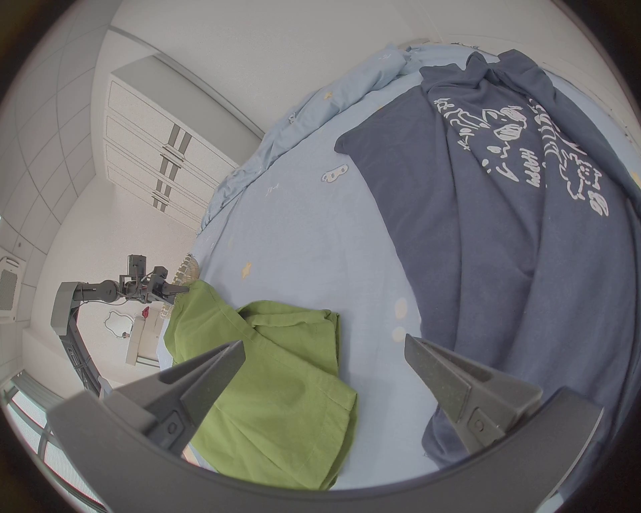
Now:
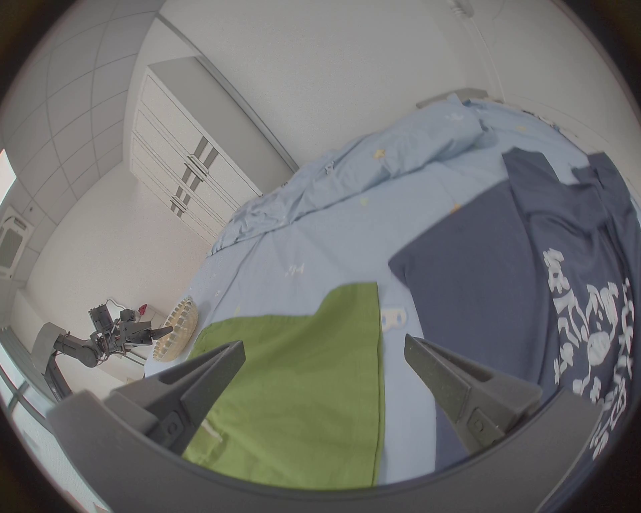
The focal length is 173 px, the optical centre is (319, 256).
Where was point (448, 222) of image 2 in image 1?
[372, 115]
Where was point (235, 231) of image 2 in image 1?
[219, 198]
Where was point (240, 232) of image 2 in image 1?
[224, 196]
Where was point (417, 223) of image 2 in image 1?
[354, 125]
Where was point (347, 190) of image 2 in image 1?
[307, 129]
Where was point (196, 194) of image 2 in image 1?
[176, 182]
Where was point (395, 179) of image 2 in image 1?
[343, 111]
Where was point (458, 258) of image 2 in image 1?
[376, 126]
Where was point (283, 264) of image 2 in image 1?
[263, 192]
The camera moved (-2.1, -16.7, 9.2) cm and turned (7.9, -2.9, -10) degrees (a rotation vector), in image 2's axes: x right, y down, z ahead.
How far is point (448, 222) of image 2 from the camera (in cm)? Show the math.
Same point in image 1: (372, 115)
Lens distortion: too large to triangulate
Estimated depth ~ 21.1 cm
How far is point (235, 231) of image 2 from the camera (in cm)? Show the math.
Same point in image 1: (219, 198)
Lens distortion: too large to triangulate
Estimated depth ~ 85.6 cm
